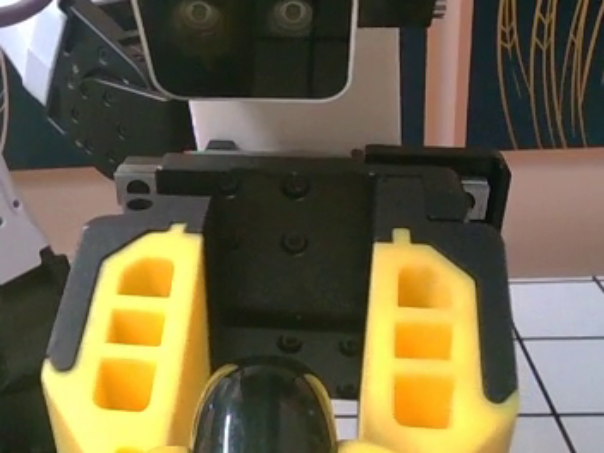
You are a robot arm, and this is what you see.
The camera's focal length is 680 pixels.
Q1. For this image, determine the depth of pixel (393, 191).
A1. 15.2 cm

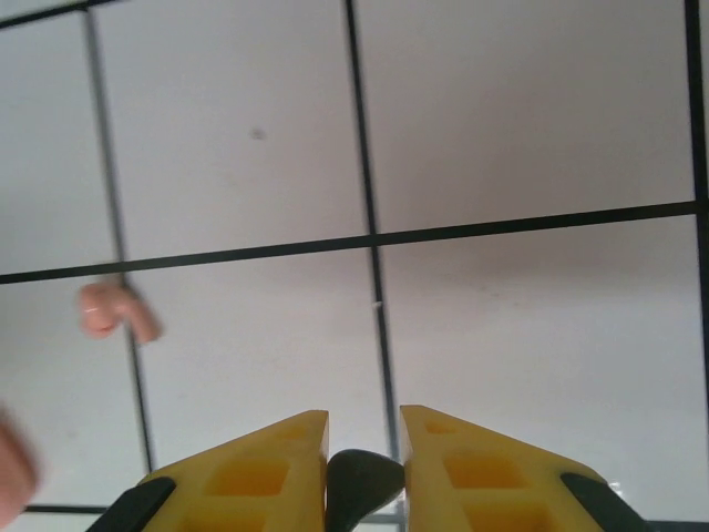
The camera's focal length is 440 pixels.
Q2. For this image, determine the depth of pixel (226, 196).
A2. 15.9 cm

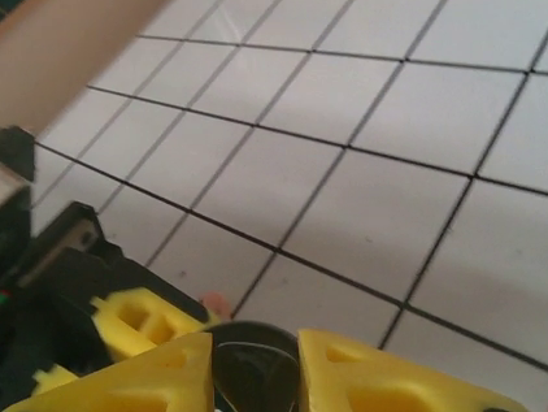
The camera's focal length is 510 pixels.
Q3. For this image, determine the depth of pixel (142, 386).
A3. 7.2 cm

